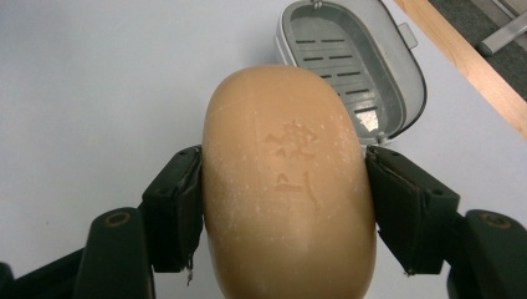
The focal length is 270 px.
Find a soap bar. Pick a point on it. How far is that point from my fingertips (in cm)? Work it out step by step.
Where the fingertips would meet: at (284, 165), depth: about 11.2 cm
Soap bar: at (287, 204), depth: about 7.3 cm
Forward = object depth - fingertip depth = 7.3 - 11.2 = -3.9 cm
Right of the fingertips: about -0.2 cm
Down from the fingertips: about 0.8 cm
Straight-line distance = sqrt(forward^2 + right^2 + down^2) = sqrt((-3.9)^2 + (-0.2)^2 + 0.8^2) = 4.0 cm
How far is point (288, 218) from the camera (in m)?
0.071
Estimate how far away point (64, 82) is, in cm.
21.9
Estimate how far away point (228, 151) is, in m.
0.082
